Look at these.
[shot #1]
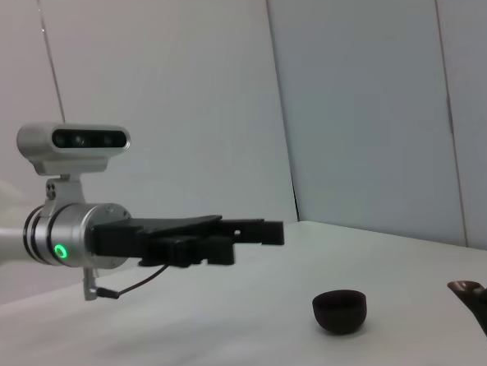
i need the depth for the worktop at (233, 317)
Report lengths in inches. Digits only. 22.2
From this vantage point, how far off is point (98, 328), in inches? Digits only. 23.6
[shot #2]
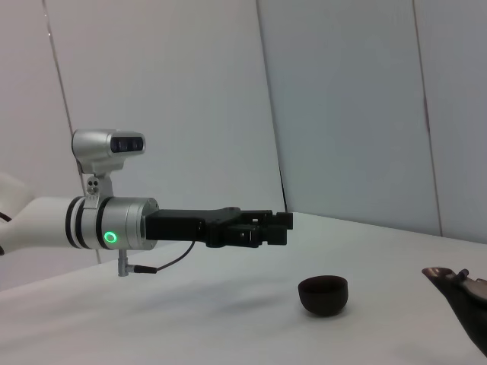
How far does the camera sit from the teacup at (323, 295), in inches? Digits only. 18.2
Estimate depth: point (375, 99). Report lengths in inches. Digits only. 29.1
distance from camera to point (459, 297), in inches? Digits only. 11.6
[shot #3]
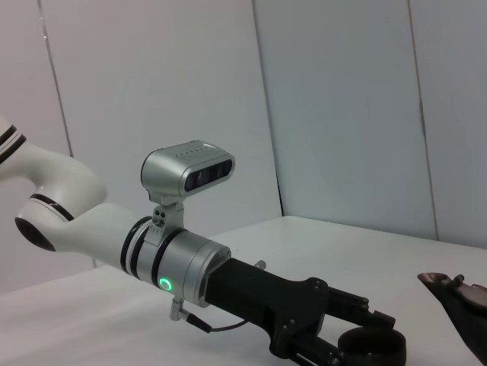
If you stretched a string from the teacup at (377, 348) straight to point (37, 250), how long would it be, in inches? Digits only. 24.5
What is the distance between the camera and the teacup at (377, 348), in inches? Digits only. 14.5
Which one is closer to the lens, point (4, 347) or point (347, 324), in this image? point (347, 324)
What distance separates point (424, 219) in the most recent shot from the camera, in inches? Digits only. 27.6
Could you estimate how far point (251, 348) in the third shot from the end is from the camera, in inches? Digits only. 18.8
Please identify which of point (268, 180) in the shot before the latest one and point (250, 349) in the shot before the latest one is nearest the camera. point (250, 349) in the shot before the latest one
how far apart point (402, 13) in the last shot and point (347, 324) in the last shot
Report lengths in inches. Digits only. 17.3
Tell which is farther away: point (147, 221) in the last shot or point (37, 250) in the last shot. point (37, 250) in the last shot
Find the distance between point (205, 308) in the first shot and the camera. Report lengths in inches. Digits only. 23.8
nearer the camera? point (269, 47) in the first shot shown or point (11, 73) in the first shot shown point (11, 73) in the first shot shown
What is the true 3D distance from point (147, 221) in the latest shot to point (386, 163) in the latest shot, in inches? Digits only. 17.8
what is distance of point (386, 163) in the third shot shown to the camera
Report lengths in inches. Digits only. 29.2
